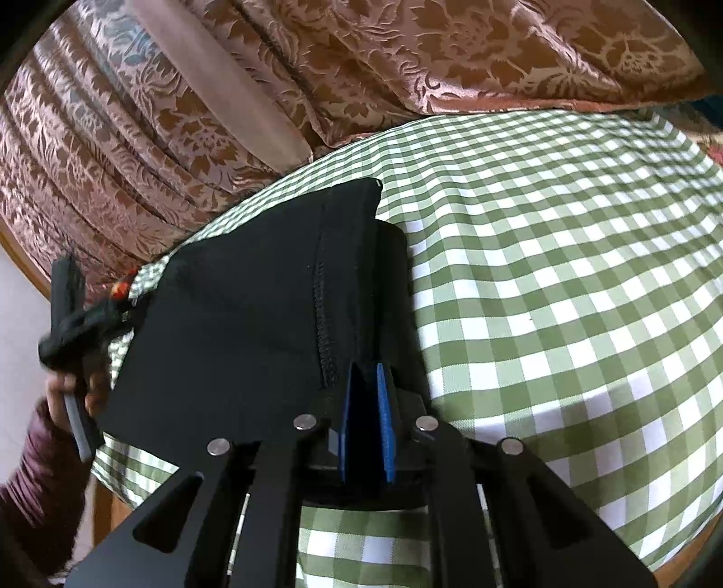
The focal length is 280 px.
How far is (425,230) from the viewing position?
0.698 ft

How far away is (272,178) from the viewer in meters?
0.505

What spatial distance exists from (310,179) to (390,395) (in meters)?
0.386

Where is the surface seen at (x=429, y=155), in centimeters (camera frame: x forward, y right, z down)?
(29.7, 8.3, -17.9)

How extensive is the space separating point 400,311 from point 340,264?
4.2cm

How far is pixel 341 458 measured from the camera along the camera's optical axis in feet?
0.213

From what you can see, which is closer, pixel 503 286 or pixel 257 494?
pixel 257 494

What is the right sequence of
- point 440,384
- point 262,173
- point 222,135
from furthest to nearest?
point 262,173 → point 222,135 → point 440,384

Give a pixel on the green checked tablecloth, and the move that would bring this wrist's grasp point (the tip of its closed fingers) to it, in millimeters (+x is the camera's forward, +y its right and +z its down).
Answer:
(565, 294), offset (3, 121, -42)

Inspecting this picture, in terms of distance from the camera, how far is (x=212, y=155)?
42.3 centimetres

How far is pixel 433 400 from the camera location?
129mm

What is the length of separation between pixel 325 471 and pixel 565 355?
126 millimetres

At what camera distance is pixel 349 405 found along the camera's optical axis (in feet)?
0.297

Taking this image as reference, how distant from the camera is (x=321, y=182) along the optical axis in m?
0.368

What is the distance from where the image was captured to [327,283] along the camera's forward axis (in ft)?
0.484

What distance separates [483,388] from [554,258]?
10.3 centimetres

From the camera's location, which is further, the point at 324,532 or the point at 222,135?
the point at 222,135

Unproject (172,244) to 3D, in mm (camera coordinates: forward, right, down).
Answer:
(601, -501, -158)

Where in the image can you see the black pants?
[253, 317]
